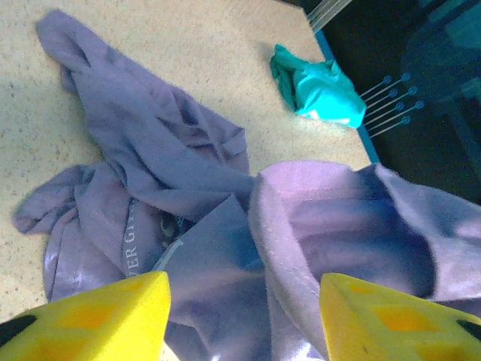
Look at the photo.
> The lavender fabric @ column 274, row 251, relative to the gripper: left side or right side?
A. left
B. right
B
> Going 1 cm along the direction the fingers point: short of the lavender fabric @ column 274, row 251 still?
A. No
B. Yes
B
